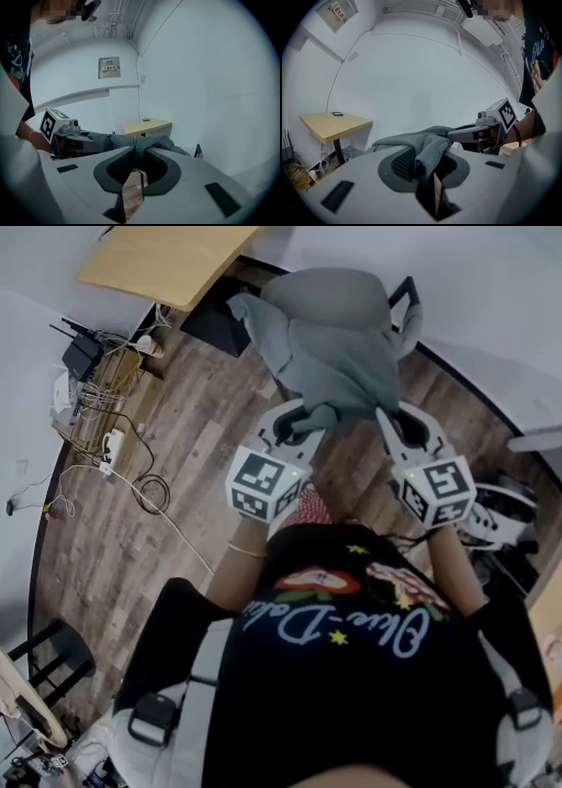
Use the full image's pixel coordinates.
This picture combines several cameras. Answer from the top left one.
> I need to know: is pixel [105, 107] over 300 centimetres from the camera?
no
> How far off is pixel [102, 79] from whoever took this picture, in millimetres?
1123
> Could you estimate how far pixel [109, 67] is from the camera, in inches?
46.2
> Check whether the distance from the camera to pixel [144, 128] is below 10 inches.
no
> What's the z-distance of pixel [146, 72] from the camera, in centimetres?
114.7
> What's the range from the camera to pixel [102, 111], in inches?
50.2
